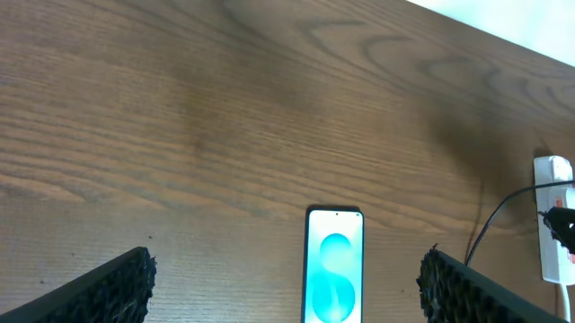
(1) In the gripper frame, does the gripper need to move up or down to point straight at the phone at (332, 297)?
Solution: down
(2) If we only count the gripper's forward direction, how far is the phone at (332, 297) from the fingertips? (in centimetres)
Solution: 16.3
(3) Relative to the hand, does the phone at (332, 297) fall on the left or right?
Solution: right
